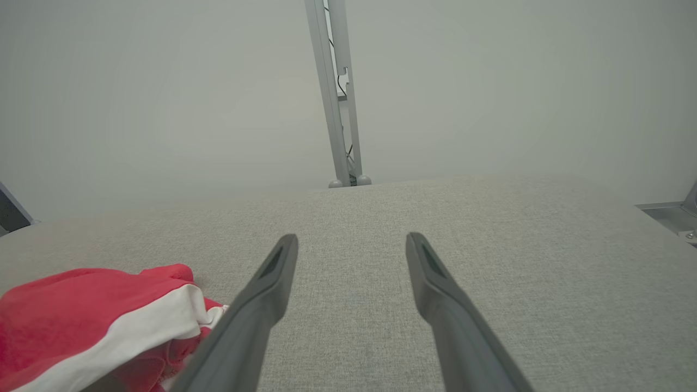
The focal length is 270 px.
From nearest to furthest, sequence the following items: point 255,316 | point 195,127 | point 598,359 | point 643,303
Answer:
point 255,316 → point 598,359 → point 643,303 → point 195,127

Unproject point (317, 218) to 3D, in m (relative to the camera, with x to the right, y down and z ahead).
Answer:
(-0.038, 0.001, 0.342)

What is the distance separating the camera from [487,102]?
0.607 m

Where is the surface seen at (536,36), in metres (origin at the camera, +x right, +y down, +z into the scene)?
(0.387, -0.370, 0.530)

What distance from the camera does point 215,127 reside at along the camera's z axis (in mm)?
649

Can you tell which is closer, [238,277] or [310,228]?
[238,277]

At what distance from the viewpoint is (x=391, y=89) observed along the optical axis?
0.604 m

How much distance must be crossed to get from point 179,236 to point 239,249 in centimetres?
10.4

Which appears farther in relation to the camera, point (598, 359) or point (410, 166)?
point (410, 166)

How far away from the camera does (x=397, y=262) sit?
25.7 cm

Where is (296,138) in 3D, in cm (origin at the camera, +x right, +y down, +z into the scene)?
(-12.7, -19.6, 66.5)

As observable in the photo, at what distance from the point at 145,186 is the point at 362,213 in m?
0.710

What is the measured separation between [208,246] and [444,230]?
27.1cm

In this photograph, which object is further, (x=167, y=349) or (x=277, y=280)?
(x=167, y=349)

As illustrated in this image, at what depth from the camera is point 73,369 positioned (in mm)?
132

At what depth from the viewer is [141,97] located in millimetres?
610

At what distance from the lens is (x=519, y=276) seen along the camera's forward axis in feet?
0.753

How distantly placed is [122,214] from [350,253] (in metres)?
0.423

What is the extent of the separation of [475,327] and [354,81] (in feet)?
2.061

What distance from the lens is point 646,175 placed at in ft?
2.250

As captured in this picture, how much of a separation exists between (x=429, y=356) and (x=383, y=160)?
1.901 ft

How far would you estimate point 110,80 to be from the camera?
588mm

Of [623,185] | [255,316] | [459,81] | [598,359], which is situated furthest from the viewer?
[623,185]
